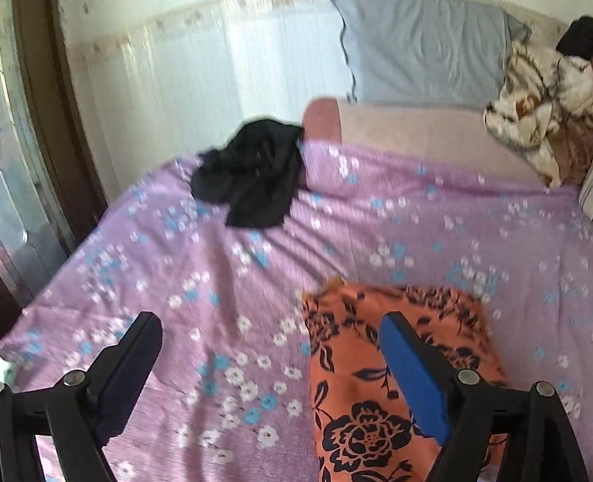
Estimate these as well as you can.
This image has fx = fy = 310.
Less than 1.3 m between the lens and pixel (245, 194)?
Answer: Yes.
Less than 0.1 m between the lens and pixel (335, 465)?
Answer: No.
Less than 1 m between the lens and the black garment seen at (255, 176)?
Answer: Yes.
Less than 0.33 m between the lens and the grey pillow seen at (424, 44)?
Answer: No.
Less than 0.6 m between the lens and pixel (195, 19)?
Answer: No.
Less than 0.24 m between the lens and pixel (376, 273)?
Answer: No.
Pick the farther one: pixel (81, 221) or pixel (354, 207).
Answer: pixel (81, 221)
